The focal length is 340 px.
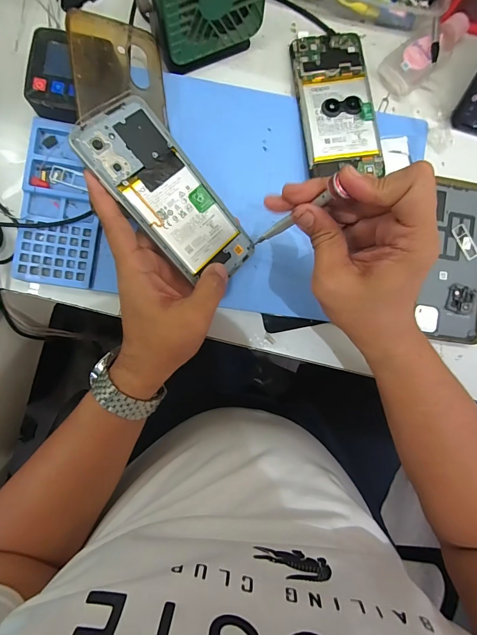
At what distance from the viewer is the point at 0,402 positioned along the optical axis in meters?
0.37

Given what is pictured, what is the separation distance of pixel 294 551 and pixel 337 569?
0.03 m

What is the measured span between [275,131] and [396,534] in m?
0.61

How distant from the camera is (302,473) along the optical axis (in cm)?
33.2

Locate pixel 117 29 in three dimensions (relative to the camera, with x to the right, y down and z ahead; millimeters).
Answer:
(-108, -258, 307)

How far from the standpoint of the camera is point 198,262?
0.984 feet

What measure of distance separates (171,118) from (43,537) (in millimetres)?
399

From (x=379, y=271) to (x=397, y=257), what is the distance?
0.01 meters

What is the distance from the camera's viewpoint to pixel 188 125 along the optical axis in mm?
339

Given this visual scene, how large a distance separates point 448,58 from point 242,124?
0.754ft

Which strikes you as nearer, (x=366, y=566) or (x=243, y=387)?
(x=366, y=566)

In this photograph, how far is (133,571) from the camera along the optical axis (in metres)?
0.21

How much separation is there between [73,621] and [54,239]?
0.28 m

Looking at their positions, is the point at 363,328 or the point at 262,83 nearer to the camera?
the point at 363,328

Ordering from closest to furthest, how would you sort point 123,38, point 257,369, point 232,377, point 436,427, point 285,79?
point 436,427 → point 123,38 → point 285,79 → point 232,377 → point 257,369

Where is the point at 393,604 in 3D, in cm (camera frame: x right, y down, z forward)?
(9.7, 18.0, 21.5)

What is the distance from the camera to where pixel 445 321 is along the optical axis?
0.35 metres

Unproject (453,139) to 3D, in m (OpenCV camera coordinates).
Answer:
(0.230, -0.190, 0.367)

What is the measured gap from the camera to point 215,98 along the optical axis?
0.35 metres

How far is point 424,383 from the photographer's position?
0.861ft

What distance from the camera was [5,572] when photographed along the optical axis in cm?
28.6

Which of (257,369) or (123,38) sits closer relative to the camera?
(123,38)

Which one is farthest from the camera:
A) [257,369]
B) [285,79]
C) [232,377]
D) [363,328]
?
[257,369]
